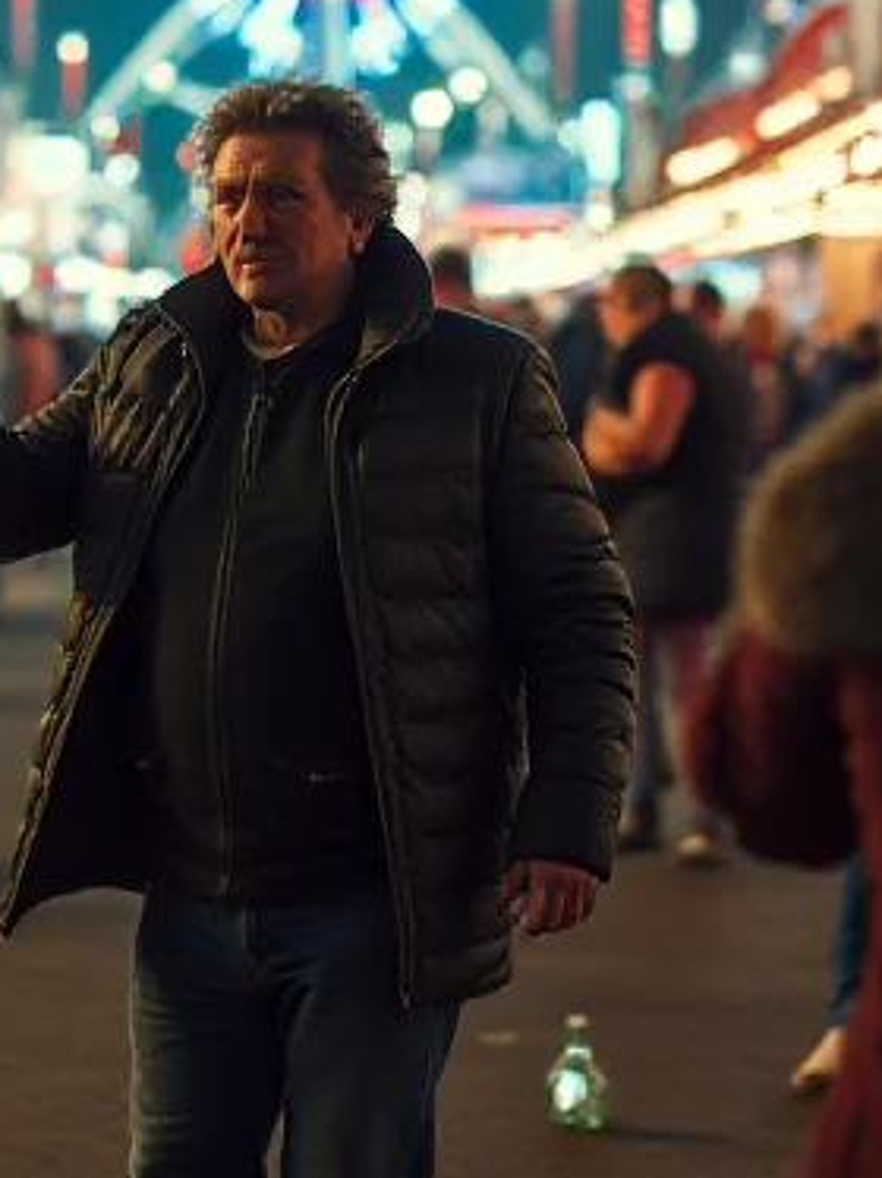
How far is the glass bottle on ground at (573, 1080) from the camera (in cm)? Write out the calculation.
Endpoints: (576, 1013), (575, 1132)
True size ≈ 24.6 cm
Apparent size = sqrt((576 - 575)^2 + (1132 - 1013)^2) = 119 px
Focal length ≈ 3730 px
Distance from the camera = focal length * true size / apparent size = 3730 * 24.6 / 119 = 771.1 cm
